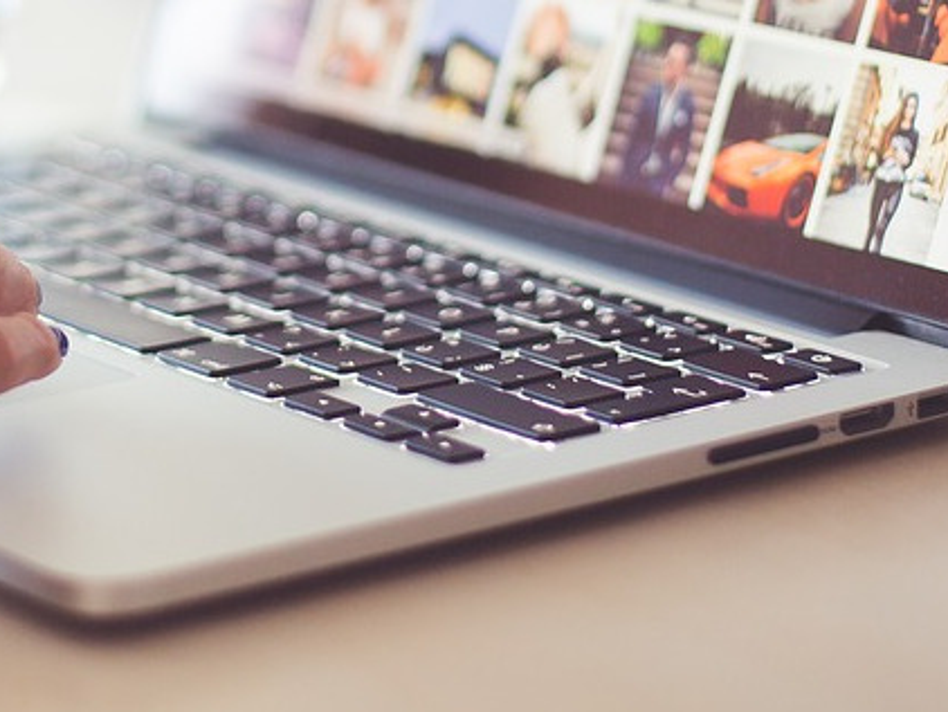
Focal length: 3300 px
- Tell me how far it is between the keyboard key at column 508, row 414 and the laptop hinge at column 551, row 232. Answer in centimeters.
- 15.0 cm
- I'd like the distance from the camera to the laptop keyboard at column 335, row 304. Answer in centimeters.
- 74.0 cm
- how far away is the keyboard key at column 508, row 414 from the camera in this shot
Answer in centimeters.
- 65.2 cm
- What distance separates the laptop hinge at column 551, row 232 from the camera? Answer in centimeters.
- 79.4 cm
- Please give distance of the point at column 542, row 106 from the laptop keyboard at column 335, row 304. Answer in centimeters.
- 9.4 cm
